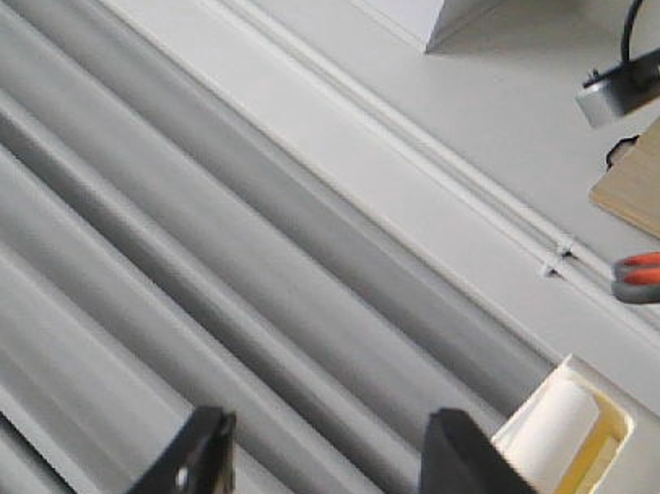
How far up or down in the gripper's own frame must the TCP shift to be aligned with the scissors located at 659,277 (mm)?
109 mm down
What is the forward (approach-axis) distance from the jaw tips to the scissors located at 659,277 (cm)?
31.8 cm
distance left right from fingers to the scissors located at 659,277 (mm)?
193 mm to the right
